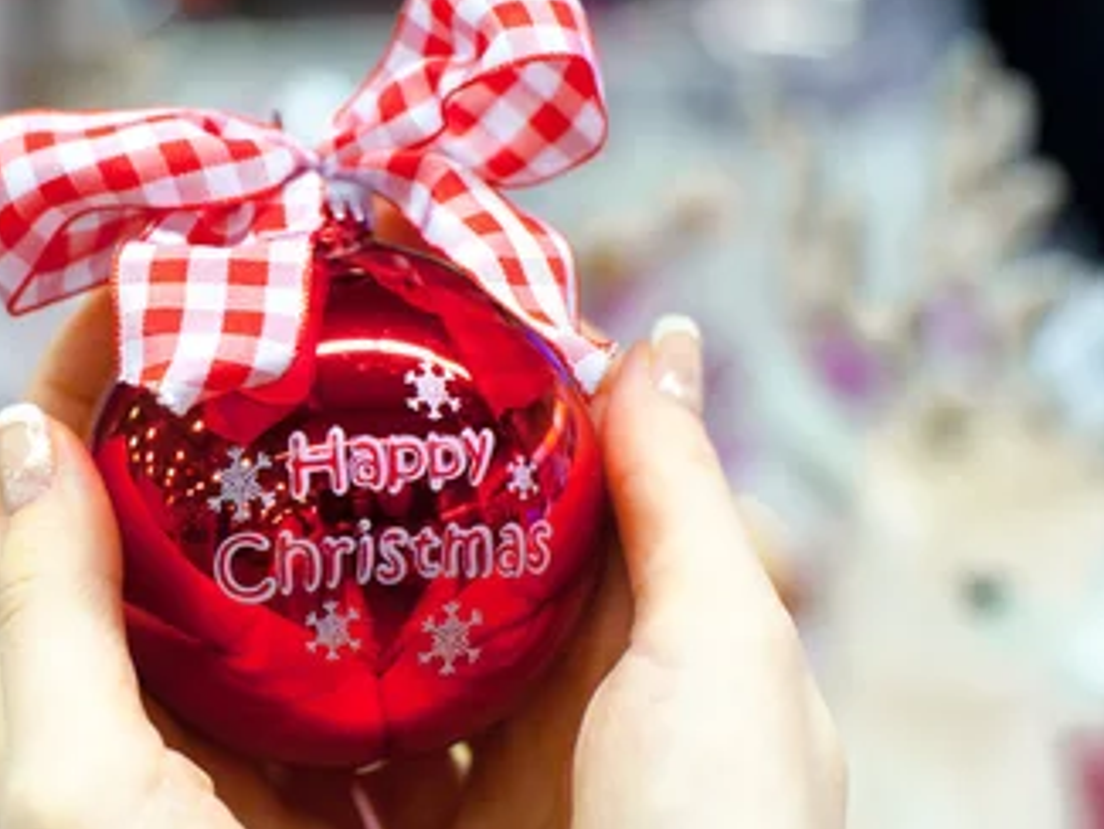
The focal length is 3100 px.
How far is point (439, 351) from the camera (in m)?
0.479
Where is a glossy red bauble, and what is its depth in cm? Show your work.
Location: (361, 524)
Endpoints: (178, 715), (538, 341)
Apparent size = sqrt((538 - 178)^2 + (715 - 341)^2) = 519 px
Real size: about 8.0 cm
Depth = focal length * real size / apparent size = 3100 * 8.0 / 519 = 47.8 cm
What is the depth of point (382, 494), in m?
0.475
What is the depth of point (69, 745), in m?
0.457
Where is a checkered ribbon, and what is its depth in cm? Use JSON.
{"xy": [276, 188], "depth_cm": 49.2}
